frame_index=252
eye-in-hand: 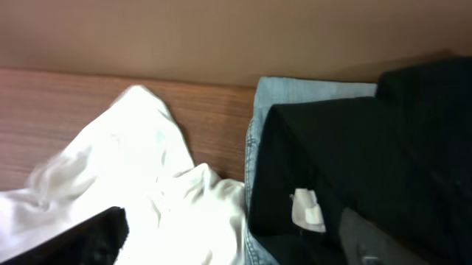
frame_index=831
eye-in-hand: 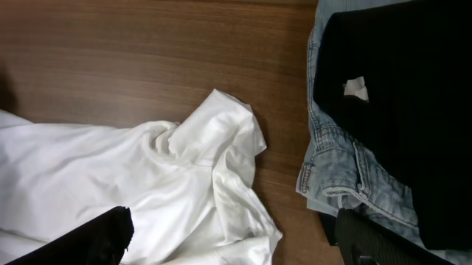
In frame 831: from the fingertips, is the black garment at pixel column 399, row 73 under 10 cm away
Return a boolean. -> False
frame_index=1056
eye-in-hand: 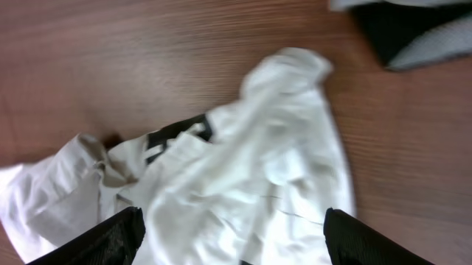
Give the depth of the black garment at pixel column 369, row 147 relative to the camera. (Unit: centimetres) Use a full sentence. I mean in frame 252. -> The camera is separated from the black garment at pixel column 369, row 147 by 16.8 cm.
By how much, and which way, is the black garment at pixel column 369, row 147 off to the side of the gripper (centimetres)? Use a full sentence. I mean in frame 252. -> In the left-right direction, the black garment at pixel column 369, row 147 is displaced from the claw by 9.5 cm right.
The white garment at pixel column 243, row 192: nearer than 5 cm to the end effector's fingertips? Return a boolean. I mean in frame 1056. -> False
